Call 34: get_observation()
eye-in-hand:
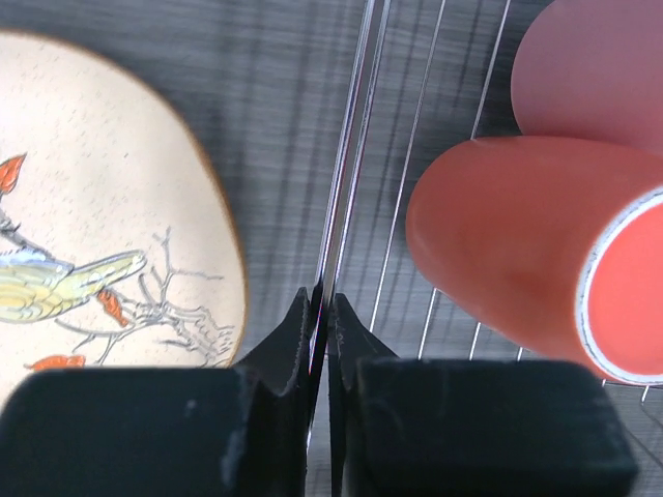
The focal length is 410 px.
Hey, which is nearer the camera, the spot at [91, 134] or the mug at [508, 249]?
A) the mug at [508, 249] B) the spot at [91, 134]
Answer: A) the mug at [508, 249]
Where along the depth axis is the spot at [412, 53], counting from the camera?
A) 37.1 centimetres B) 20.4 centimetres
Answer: B) 20.4 centimetres
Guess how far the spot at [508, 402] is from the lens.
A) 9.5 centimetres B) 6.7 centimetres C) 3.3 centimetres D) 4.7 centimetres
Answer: C) 3.3 centimetres
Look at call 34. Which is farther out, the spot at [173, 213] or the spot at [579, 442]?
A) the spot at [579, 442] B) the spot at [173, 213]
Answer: B) the spot at [173, 213]
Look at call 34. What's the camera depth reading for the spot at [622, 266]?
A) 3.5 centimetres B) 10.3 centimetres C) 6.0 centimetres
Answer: B) 10.3 centimetres
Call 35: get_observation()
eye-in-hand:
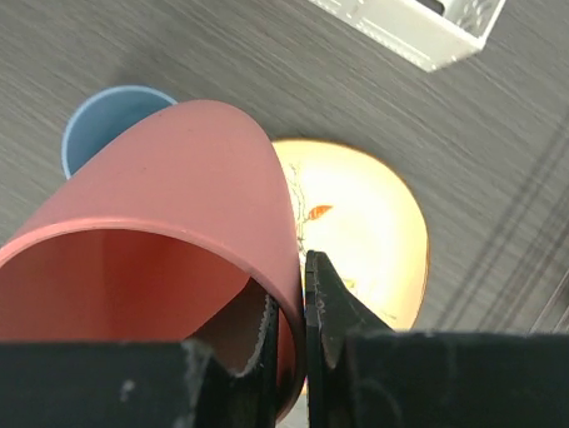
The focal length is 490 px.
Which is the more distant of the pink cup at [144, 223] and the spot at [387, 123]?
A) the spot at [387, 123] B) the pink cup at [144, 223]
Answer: A) the spot at [387, 123]
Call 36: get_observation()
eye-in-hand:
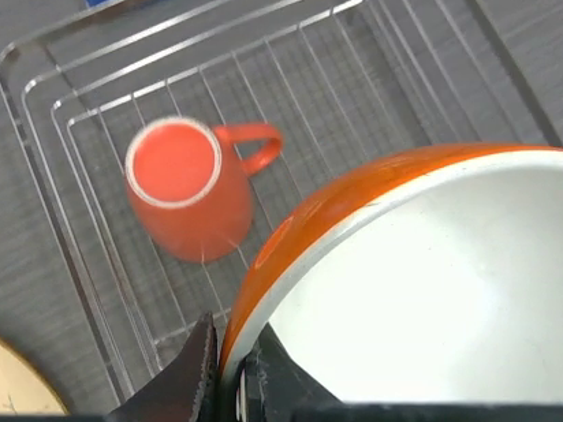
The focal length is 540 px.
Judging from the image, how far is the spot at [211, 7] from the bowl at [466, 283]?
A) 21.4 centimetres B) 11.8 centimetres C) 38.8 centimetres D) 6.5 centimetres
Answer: C) 38.8 centimetres
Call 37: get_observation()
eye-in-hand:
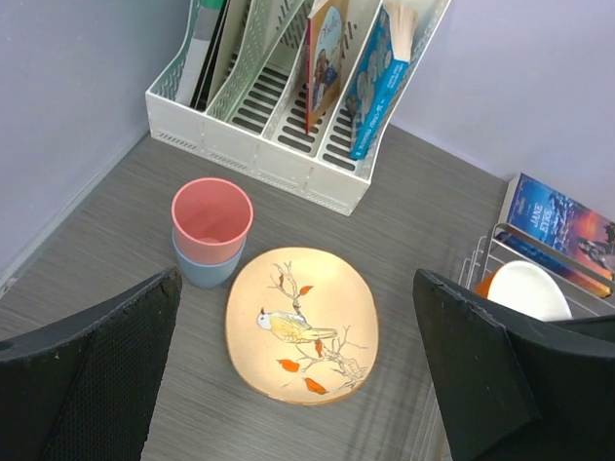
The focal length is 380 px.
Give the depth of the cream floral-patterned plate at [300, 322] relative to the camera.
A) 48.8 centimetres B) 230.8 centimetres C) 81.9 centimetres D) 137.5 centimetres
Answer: A) 48.8 centimetres
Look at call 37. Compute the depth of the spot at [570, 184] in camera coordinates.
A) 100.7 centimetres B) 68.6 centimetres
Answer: B) 68.6 centimetres
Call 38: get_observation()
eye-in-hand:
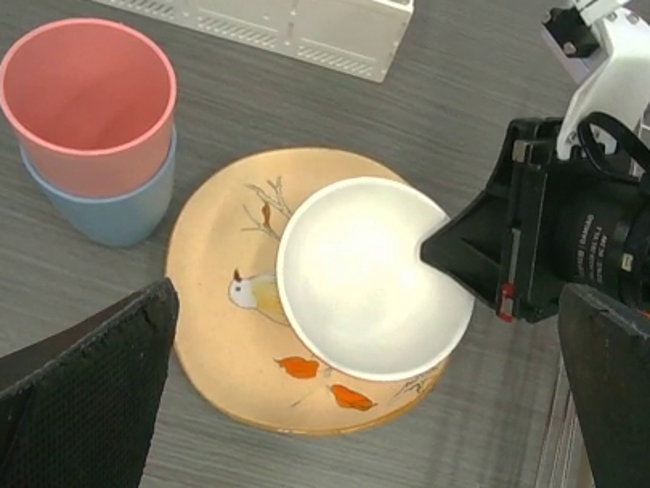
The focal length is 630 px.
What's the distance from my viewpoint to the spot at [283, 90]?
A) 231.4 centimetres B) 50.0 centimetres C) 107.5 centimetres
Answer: B) 50.0 centimetres
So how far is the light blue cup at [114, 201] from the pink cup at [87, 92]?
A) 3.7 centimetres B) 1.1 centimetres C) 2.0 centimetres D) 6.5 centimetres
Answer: D) 6.5 centimetres
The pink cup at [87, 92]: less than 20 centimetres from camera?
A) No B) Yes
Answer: A) No
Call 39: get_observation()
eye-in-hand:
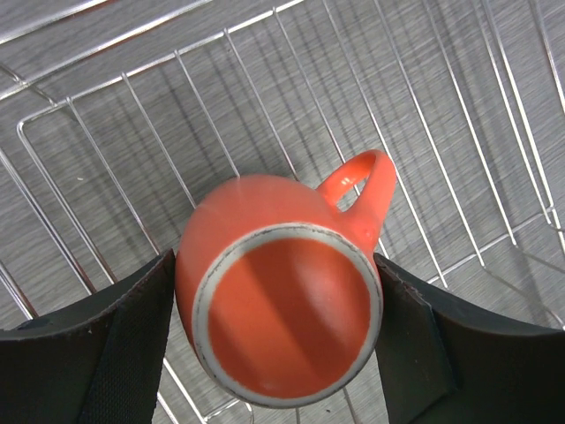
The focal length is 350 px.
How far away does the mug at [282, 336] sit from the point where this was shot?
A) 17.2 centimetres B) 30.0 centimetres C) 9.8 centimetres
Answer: C) 9.8 centimetres
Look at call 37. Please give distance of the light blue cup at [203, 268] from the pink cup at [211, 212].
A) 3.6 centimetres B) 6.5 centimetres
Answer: B) 6.5 centimetres
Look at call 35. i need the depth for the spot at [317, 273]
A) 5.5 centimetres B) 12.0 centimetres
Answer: B) 12.0 centimetres
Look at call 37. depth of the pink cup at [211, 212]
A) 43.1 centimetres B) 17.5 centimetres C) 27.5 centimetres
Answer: A) 43.1 centimetres
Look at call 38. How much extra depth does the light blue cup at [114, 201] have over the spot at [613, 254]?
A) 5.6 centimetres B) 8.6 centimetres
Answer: B) 8.6 centimetres
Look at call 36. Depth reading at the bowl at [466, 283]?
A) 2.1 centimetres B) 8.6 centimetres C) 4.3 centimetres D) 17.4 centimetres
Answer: D) 17.4 centimetres
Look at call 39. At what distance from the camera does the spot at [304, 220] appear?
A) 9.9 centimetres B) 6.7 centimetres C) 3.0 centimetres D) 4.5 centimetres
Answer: A) 9.9 centimetres
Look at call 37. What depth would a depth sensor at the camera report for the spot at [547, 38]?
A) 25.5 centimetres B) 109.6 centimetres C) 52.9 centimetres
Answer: C) 52.9 centimetres
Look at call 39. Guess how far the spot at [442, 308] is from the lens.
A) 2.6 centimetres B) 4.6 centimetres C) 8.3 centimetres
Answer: C) 8.3 centimetres
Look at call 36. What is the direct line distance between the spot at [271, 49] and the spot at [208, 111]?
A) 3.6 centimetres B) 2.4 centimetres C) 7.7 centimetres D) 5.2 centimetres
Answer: C) 7.7 centimetres
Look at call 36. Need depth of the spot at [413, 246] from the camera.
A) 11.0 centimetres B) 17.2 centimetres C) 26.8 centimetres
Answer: B) 17.2 centimetres
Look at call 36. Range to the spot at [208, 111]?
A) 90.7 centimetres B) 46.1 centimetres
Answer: B) 46.1 centimetres
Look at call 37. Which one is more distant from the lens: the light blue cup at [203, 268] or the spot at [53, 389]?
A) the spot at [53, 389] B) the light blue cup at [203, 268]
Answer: B) the light blue cup at [203, 268]
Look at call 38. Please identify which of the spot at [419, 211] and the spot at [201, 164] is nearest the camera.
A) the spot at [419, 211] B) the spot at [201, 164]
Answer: A) the spot at [419, 211]
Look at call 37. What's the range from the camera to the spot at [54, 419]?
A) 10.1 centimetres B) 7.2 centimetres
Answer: B) 7.2 centimetres
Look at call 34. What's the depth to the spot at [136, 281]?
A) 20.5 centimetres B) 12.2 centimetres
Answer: A) 20.5 centimetres
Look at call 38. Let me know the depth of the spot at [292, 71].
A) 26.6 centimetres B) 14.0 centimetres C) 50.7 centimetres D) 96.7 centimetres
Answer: C) 50.7 centimetres
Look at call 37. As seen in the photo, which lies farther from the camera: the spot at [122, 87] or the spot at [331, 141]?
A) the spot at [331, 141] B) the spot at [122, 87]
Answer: A) the spot at [331, 141]
